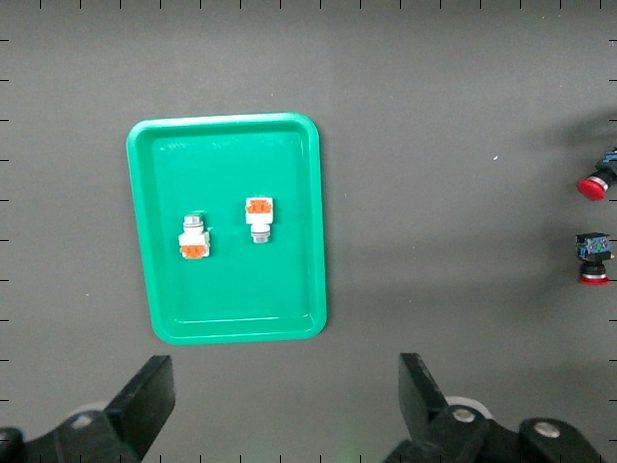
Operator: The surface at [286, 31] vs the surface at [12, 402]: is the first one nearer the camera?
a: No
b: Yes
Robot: b: Yes
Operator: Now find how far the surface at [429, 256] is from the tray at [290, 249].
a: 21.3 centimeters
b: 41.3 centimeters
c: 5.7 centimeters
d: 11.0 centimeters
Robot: a: 21.3 centimeters
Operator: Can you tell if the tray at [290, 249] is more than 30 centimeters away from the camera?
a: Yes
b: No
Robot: a: Yes
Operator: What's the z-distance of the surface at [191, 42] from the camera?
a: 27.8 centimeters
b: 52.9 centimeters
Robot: b: 52.9 centimeters
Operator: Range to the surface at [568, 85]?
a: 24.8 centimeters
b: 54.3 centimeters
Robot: b: 54.3 centimeters
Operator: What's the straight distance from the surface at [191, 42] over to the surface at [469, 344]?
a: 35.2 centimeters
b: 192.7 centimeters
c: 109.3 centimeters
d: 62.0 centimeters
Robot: d: 62.0 centimeters
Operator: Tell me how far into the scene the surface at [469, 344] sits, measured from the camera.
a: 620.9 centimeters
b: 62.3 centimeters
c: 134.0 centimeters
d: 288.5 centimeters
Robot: b: 62.3 centimeters
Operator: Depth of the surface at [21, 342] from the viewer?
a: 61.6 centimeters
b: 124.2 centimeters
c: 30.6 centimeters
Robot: a: 61.6 centimeters
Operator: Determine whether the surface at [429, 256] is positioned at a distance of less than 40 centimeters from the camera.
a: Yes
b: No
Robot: b: No
